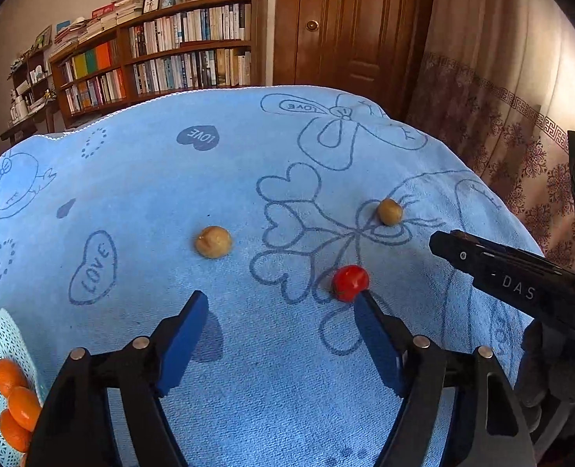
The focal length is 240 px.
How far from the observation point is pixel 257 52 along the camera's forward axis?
949 millimetres

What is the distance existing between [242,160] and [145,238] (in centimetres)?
14.5

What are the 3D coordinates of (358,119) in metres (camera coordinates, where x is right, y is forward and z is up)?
(0.128, 0.382, 0.203)

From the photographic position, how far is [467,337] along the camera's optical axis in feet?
0.497

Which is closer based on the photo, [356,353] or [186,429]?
[186,429]

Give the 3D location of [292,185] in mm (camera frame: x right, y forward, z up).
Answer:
(6, 254, 52)

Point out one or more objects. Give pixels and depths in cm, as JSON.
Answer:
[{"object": "small red fruit", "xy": [350, 283], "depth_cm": 16.4}]

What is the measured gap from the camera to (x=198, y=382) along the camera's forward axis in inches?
4.97

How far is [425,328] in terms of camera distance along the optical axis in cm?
15.9

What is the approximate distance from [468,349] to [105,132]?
57.6cm

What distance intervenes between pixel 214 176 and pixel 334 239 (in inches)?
5.80

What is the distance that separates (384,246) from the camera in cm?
21.2

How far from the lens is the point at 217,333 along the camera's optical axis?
0.152 m

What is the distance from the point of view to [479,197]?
250 millimetres

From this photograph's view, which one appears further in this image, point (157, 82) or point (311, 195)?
point (157, 82)

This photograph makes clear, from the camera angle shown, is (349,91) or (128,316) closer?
(128,316)

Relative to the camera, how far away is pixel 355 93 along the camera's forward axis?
1.197 metres

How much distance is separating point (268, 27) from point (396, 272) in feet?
4.618
